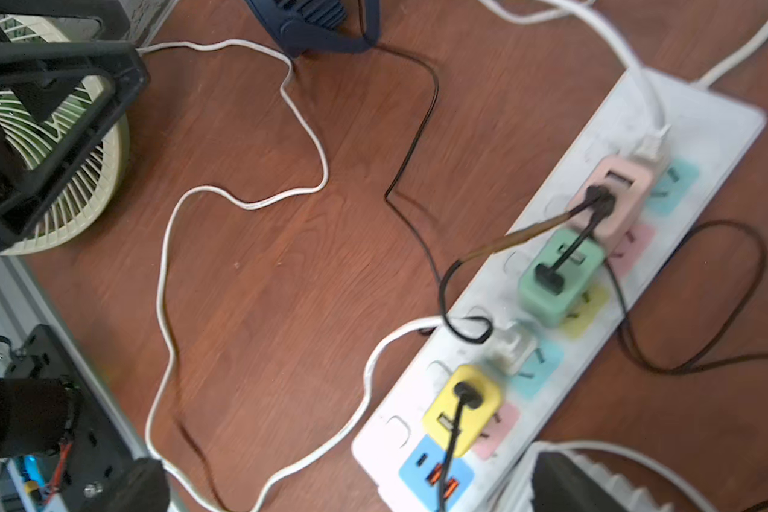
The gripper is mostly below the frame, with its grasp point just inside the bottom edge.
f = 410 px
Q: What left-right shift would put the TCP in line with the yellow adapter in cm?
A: 4.3 centimeters right, roughly.
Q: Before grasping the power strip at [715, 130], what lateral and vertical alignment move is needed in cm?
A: Shift it 20.8 centimeters right and 4.1 centimeters up.
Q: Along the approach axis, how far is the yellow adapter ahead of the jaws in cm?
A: Estimated 10.2 centimeters.
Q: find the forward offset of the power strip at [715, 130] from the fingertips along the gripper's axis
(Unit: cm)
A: Roughly 18.2 centimeters.
